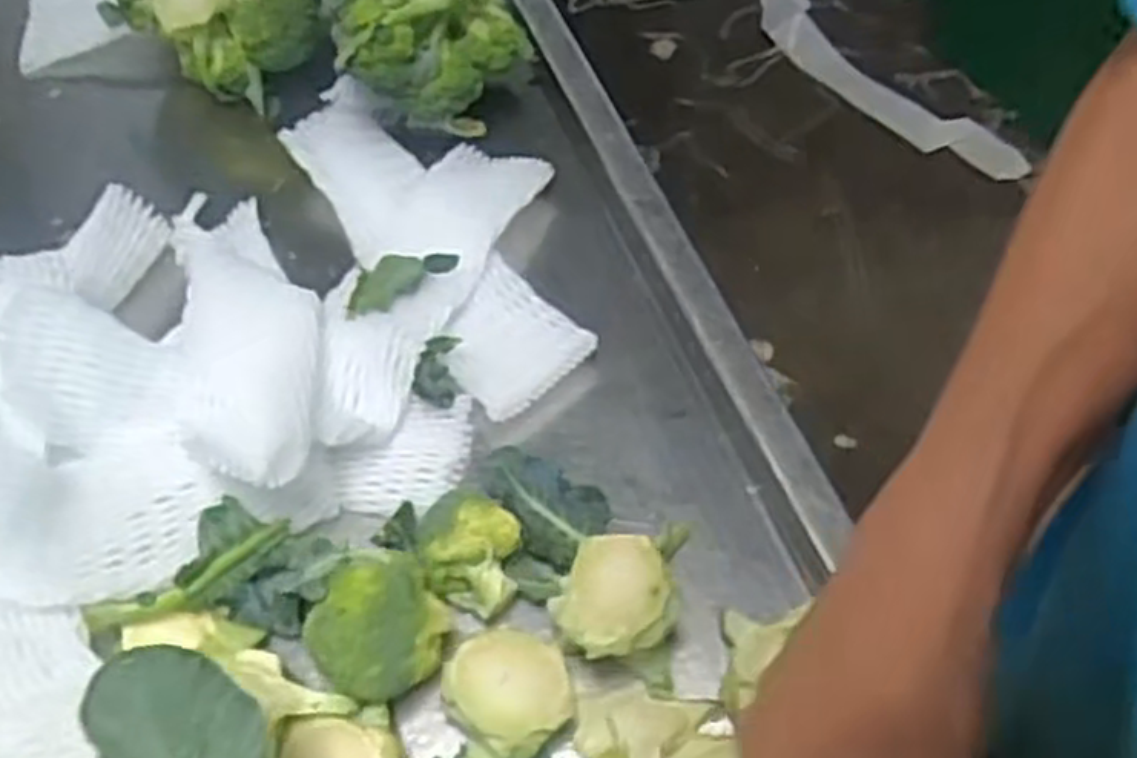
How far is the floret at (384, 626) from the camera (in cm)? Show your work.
Opposite edges: (336, 566), (416, 686)
True size ≈ 6.3 cm
Size in the image = √((416 − 336)² + (686 − 566)²) = 144 px
Focal length ≈ 1100 px
Distance from the camera = focal length × true size / size in the image = 1100 × 6.3 / 144 = 48.1 cm
